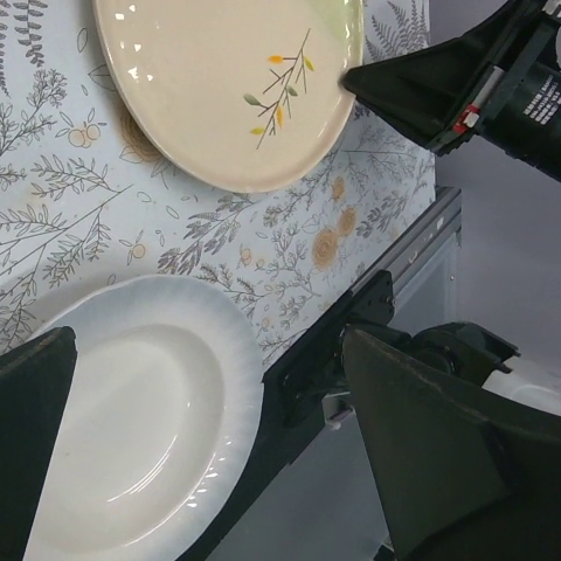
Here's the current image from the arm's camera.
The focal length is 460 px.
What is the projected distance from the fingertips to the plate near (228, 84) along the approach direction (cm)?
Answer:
~22.4 centimetres.
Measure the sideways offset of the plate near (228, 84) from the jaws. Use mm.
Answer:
11 millimetres to the right.
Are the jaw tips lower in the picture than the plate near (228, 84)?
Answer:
Yes.
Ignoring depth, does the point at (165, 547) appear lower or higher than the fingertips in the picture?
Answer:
Lower.
